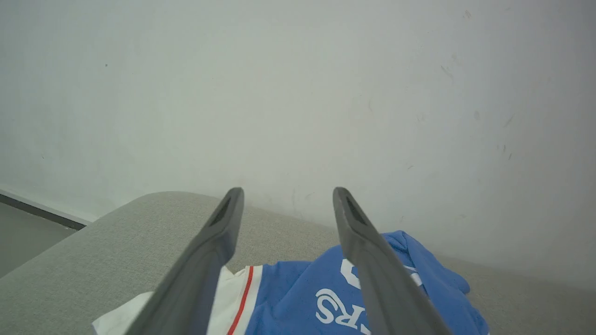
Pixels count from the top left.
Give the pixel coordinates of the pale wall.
(298, 70)

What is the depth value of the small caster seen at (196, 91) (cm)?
small caster not visible

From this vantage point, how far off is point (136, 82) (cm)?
53.6 centimeters

